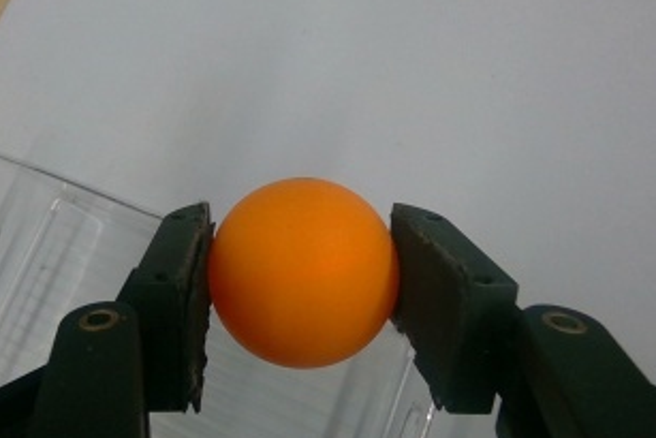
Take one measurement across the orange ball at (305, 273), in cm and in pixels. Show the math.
Physical size ~ 3.3 cm
Opposite edges: (210, 273), (398, 273)
Size in the image = 398 - 210 = 188 px
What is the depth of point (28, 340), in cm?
30.4
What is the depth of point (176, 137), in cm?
32.1
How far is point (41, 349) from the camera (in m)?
0.301
